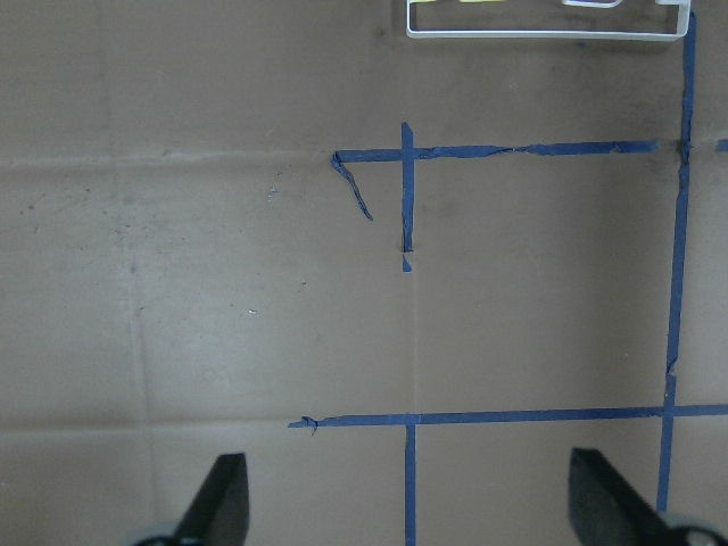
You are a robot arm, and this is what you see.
spatial distance pixel column 320, row 192 to pixel column 655, row 170 (centimetres): 29
direct distance pixel column 675, row 228–pixel column 407, row 245 (centimetres): 24
distance camera to pixel column 655, row 170 (centimetres): 46
estimated 3D distance, pixel column 209, row 328 to pixel column 679, row 250 (centimetres): 42
pixel column 394, row 523 depth (centimetres): 51
pixel column 679, row 250 depth estimate (centimetres): 47
pixel column 675, row 228 range from camera (centimetres): 46
